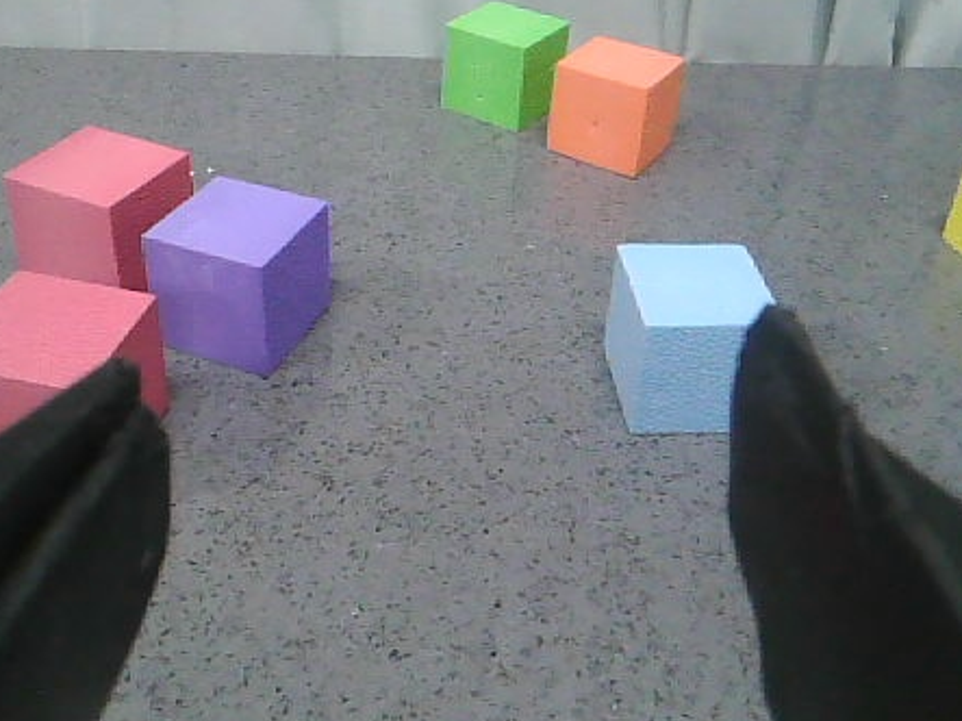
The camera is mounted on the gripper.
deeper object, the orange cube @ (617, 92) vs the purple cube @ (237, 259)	the orange cube
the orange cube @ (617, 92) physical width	8 cm
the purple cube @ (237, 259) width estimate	9 cm
